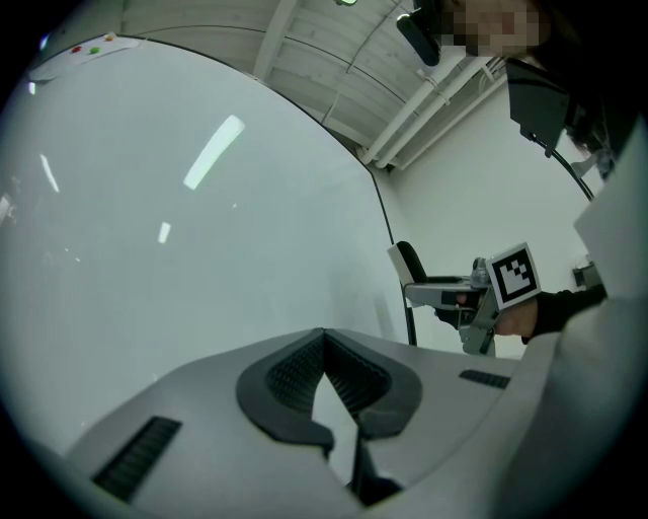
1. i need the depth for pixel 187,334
About 9.4 centimeters.
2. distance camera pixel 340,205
About 32.9 centimeters.
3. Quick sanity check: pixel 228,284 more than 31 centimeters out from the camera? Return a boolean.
False
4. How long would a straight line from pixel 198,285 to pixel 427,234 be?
About 155.2 centimeters.
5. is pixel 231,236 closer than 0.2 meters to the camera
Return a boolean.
True
